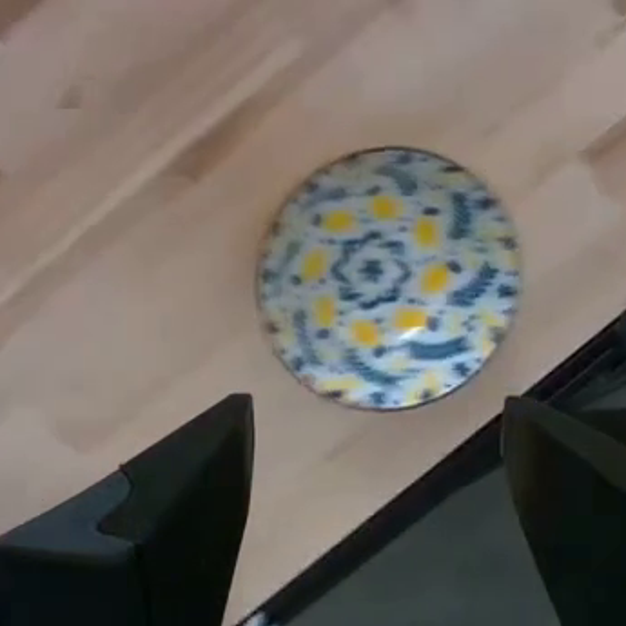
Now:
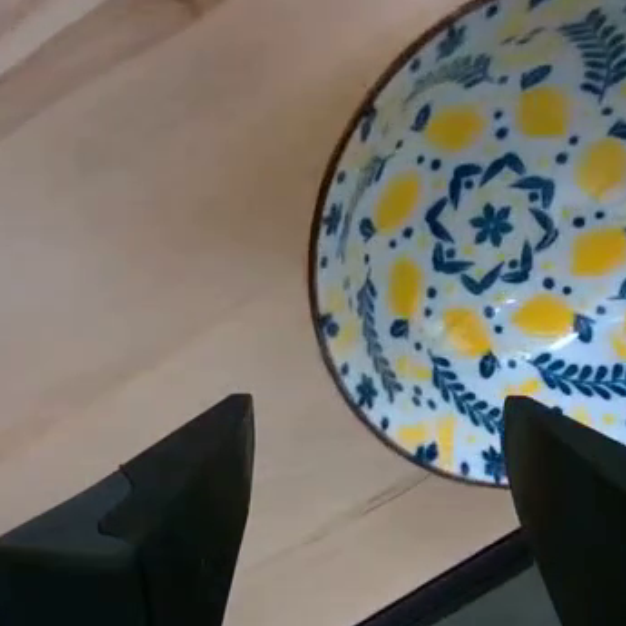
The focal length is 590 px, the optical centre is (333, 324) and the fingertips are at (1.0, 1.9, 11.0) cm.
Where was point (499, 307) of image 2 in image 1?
[383, 317]
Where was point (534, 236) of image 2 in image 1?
[397, 274]
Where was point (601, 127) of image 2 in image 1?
[418, 211]
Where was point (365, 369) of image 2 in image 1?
[297, 352]
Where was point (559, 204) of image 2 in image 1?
[408, 254]
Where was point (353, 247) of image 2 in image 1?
[286, 290]
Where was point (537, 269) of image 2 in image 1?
[403, 293]
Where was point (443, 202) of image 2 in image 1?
[340, 261]
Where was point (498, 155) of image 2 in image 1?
[365, 232]
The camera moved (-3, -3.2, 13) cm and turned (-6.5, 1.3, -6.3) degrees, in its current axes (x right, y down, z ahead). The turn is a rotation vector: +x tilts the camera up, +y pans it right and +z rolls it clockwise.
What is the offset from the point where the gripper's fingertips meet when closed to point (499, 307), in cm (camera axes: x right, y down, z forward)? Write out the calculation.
In image 1: (383, 317)
Lens distortion: small
Without the rotation = (383, 317) rotated by (6.5, -1.3, 6.3) degrees = (374, 255)
Parallax in x = 374 - 499 = -125 px
Pixels from centre = 374 - 333 = 41 px
Depth = (focal length * move right - pixels from centre * move ahead) / parallax = (590 * (-3) - 41 * 13) / (-125) = (-1770 - 533) / (-125) = -2303 / (-125) = 18.4 cm
Right of the camera = (x - centre x) * depth / focal length = (499 - 333) * 18.4 / 590 = 5.2 cm
Down from the camera = (y - centre y) * depth / focal length = (307 - 324) * 18.4 / 590 = -0.5 cm
From the fingertips = (right, down, depth) - fingertips = (5.2, -0.5, 18.4) - (1.0, 1.9, 11.0) = (4.2, -2.4, 7.4) cm
Between the fingers? no
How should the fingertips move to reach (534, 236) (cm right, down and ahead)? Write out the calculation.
In image 1: (397, 274)
Lens distortion: small
Without the rotation = (397, 274) rotated by (6.5, -1.3, 6.3) degrees = (393, 213)
Parallax in x = 393 - 534 = -141 px
Pixels from centre = 393 - 333 = 60 px
Depth = (focal length * move right - pixels from centre * move ahead) / parallax = (590 * (-3) - 60 * 13) / (-141) = (-1770 - 780) / (-141) = -2550 / (-141) = 18.1 cm
Right of the camera = (x - centre x) * depth / focal length = (534 - 333) * 18.1 / 590 = 6.2 cm
Down from the camera = (y - centre y) * depth / focal length = (236 - 324) * 18.1 / 590 = -2.7 cm
From the fingertips = (right, down, depth) - fingertips = (6.2, -2.7, 18.1) - (1.0, 1.9, 11.0) = (5.2, -4.6, 7.1) cm
Between the fingers? no
